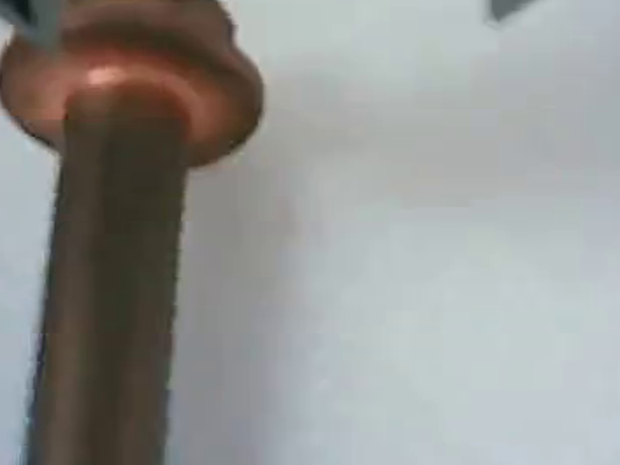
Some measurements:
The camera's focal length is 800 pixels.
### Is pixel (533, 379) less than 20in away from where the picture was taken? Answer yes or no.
Yes

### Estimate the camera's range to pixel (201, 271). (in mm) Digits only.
182

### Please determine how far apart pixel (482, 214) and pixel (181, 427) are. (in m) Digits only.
0.10

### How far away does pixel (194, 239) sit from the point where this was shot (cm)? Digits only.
17

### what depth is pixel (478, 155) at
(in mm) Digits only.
191

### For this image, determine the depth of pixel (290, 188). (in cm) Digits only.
18

